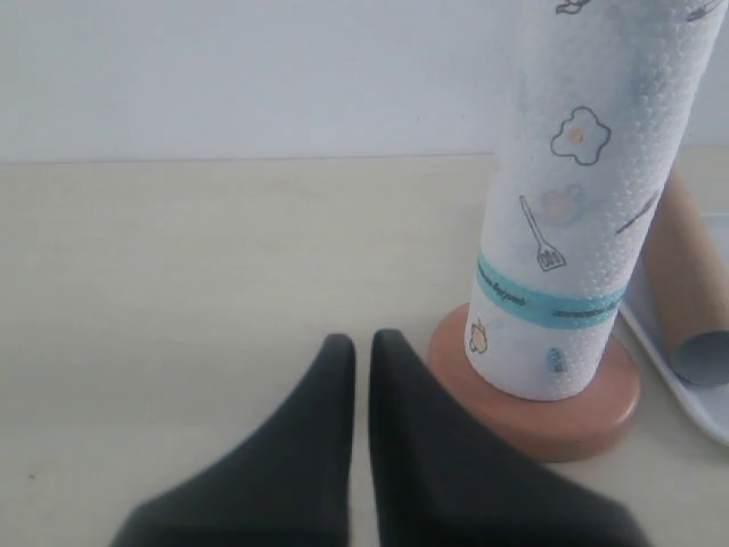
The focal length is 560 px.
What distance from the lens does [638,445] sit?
0.323 m

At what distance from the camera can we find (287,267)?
48.0 cm

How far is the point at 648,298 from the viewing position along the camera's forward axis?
43.1 centimetres

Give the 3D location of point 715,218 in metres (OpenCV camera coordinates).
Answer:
(0.332, -0.028, 0.533)

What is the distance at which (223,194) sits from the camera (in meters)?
0.598

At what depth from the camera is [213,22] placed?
58.1cm

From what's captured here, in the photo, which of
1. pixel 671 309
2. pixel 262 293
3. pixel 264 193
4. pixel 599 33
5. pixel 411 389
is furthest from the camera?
pixel 264 193

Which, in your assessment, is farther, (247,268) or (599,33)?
(247,268)

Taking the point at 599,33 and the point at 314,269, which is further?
the point at 314,269

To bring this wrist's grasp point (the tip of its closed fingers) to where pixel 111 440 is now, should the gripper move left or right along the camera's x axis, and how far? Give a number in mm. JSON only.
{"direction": "left", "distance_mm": 148}

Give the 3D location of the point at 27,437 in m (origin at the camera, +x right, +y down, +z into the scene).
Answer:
(-0.196, 0.111, 0.333)

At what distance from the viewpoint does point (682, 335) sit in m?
0.351

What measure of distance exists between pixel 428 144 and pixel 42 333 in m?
0.446

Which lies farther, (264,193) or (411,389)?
(264,193)

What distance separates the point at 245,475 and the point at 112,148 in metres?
0.665

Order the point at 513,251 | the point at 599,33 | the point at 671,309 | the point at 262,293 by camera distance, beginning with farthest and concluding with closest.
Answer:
the point at 262,293 > the point at 671,309 > the point at 513,251 > the point at 599,33

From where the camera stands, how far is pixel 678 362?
1.176 feet

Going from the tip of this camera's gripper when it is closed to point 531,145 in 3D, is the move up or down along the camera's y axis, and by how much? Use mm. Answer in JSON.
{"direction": "up", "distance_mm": 74}

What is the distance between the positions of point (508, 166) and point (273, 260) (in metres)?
0.285

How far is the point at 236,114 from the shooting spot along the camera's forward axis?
0.637m

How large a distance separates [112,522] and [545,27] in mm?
304

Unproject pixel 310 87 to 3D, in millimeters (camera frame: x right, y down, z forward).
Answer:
(-58, -179, 624)

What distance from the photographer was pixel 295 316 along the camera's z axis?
424 millimetres

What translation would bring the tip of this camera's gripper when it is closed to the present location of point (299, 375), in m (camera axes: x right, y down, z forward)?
(-0.044, 0.052, 0.252)

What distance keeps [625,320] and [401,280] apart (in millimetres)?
169

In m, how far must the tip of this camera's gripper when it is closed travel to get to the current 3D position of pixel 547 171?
0.149

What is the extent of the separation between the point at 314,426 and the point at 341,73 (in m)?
0.581
